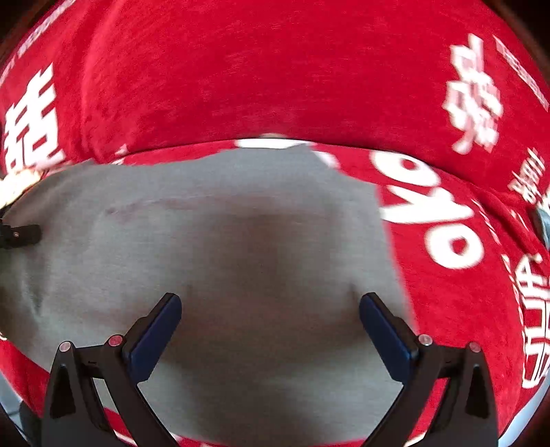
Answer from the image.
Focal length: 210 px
the red cover @ (275, 69) distance from viewpoint - 17.8 cm
the grey garment @ (223, 224) distance from the red cover @ (275, 69) - 17.5 cm
camera-to-grey garment @ (223, 224) distance - 18.6 cm
camera distance difference the surface at (253, 112) vs the surface at (190, 326) - 9.7 cm
the surface at (116, 184) → the surface at (151, 341) length - 25.2 cm
camera depth of the surface at (151, 341) - 7.3 cm
the surface at (237, 209) distance from viewpoint - 19.5 cm
